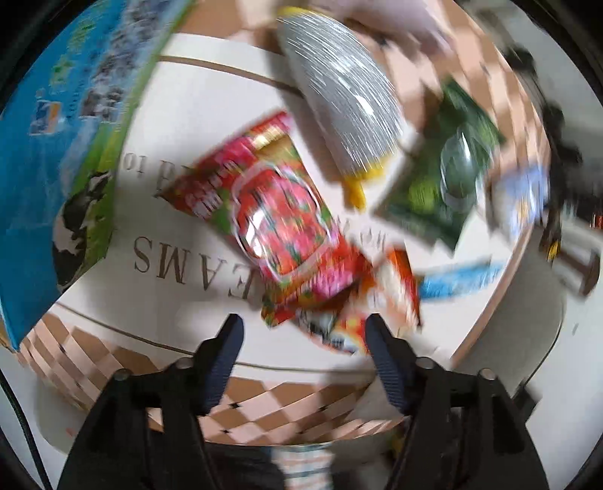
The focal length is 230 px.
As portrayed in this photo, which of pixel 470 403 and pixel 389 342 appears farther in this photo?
pixel 389 342

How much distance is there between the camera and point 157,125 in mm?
72

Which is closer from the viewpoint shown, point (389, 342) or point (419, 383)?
point (419, 383)

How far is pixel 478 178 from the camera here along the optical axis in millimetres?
108

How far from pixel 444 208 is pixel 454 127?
4.9 cm

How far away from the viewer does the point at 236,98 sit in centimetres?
7.6

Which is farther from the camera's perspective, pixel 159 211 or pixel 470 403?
pixel 159 211

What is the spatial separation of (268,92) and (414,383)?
0.125 m

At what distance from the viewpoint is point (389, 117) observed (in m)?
0.083

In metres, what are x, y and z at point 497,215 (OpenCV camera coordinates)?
(0.149, -0.030, 0.129)

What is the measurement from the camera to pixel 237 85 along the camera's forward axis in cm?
7.3

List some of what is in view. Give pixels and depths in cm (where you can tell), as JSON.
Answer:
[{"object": "orange snack bag", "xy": [381, 297], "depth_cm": 12.7}, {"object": "red floral snack bag", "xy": [271, 210]}, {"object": "blue milk carton", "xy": [56, 150]}]

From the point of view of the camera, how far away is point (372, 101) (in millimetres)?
79

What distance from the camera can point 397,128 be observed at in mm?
86

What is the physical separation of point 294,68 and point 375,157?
0.051 m

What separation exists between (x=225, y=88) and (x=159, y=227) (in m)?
0.068

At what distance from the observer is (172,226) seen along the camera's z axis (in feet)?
0.304

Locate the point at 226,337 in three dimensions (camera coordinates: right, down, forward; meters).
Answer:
(-0.031, 0.033, 0.084)
